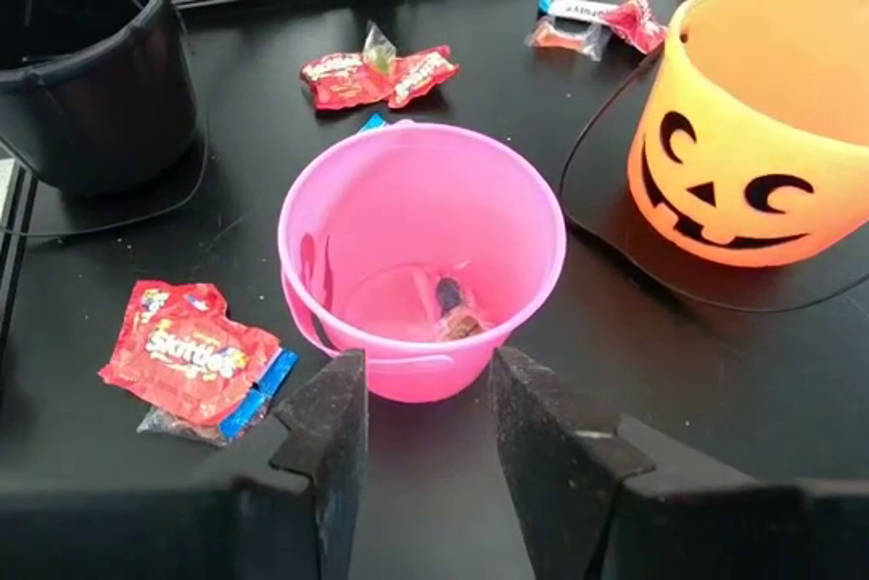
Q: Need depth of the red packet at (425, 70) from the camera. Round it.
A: 48 centimeters
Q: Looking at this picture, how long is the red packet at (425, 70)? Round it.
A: 6 centimeters
